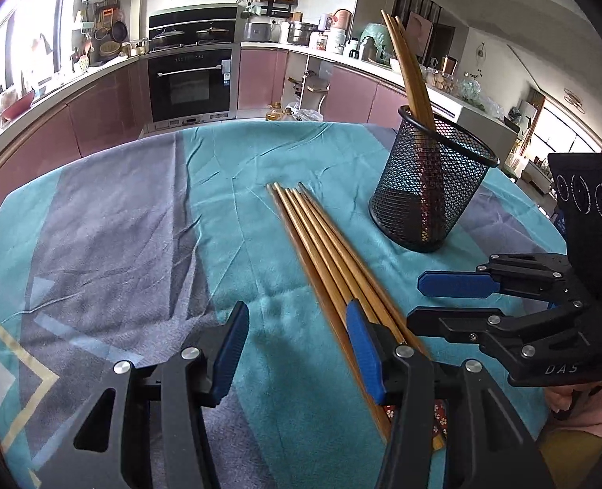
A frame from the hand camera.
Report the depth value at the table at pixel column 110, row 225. Its depth is about 153 millimeters.
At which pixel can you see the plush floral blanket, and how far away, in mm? I can't find the plush floral blanket in this picture.
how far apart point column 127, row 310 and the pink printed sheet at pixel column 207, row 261 I don't see any pink printed sheet in this image.
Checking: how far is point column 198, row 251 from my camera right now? It's roughly 154 millimeters from the lens.
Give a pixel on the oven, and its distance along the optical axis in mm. column 191, row 87, 1685 millimeters
